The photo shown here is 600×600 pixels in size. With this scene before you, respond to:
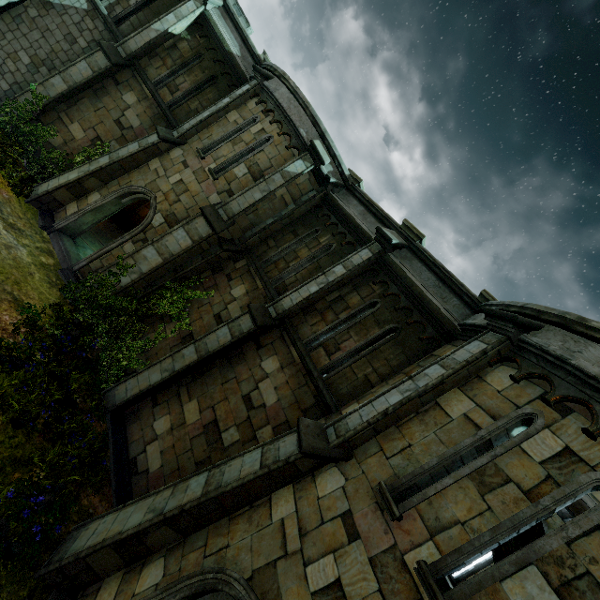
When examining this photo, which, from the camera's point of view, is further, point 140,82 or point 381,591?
point 140,82

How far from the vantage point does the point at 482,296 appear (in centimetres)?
748

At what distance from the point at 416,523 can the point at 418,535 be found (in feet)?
0.45

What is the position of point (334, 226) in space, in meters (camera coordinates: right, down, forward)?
(1.21, -2.60, 10.59)

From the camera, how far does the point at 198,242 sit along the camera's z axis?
10.5 m

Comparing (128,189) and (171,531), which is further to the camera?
(128,189)

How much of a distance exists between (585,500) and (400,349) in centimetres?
623

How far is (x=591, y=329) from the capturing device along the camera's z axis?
4.64 m

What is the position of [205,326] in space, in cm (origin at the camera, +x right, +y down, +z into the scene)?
(-312, 89, 995)

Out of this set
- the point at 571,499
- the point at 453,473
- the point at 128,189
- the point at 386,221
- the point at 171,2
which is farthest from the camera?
the point at 171,2

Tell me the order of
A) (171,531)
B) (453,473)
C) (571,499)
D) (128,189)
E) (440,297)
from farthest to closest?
(128,189) → (440,297) → (171,531) → (453,473) → (571,499)

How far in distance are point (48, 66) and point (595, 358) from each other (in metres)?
19.2

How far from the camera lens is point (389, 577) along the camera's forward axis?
12.6ft

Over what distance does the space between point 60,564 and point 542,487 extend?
7858 mm

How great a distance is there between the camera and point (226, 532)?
5.27m

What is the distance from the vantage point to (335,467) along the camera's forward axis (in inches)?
214

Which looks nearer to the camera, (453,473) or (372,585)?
(372,585)

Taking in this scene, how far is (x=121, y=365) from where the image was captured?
9.52m

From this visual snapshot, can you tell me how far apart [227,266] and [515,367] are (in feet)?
29.9

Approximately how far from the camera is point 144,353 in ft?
32.7

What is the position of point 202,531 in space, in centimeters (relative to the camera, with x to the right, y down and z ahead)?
(-181, 427, 554)

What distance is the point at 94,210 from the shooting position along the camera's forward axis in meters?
11.1

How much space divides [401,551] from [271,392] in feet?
15.8
